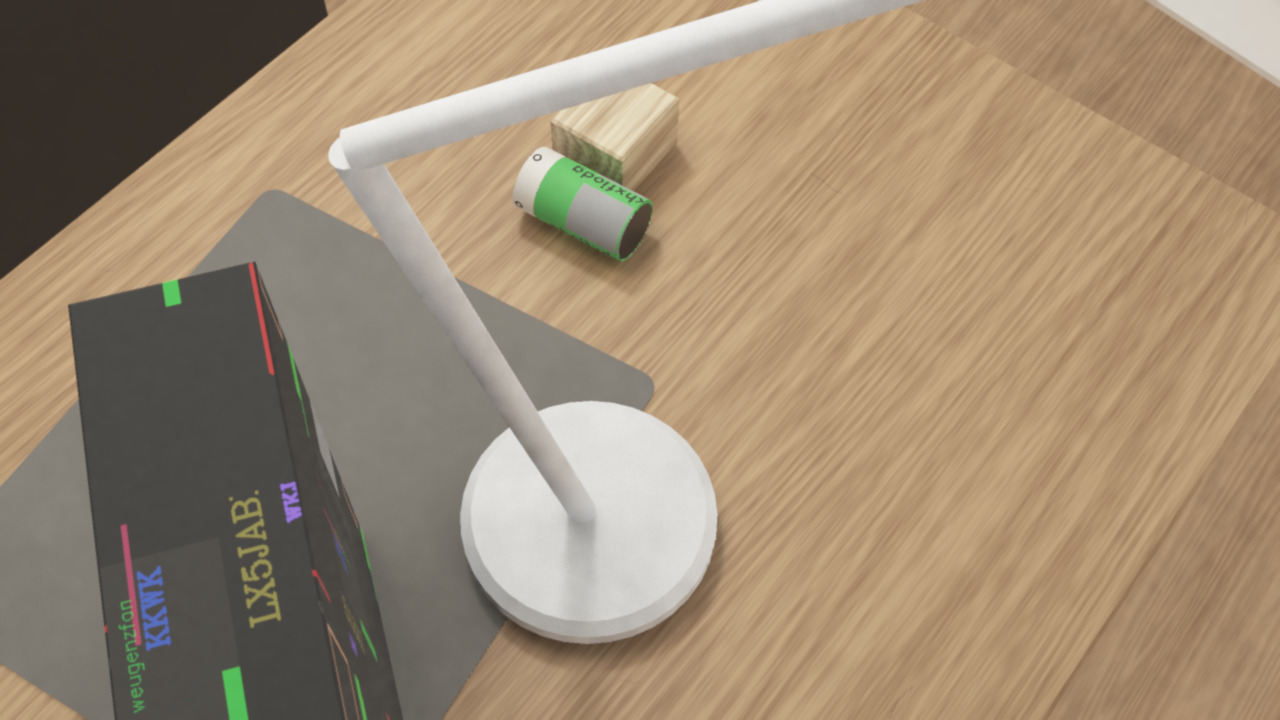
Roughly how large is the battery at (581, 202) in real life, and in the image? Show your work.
Physical size: about 6.6 cm
Edges: (521, 171), (643, 235)
Size in pixels = sqrt((643 - 521)^2 + (235 - 171)^2) = 138 px
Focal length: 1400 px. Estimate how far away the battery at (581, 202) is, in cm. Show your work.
Distance = focal length * physical size / size in pixels = 1400 * 6.6 / 138 = 67.0 cm
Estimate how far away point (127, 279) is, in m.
0.68
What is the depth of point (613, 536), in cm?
59.5
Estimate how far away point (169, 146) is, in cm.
72.2
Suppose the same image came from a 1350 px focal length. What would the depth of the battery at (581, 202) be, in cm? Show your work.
Distance = focal length * physical size / size in pixels = 1350 * 6.6 / 138 = 64.6 cm
